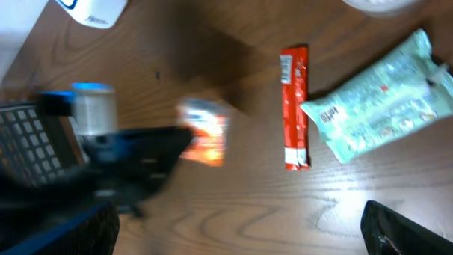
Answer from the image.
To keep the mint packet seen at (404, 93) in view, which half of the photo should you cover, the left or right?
left
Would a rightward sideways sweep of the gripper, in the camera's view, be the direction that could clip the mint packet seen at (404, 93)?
yes
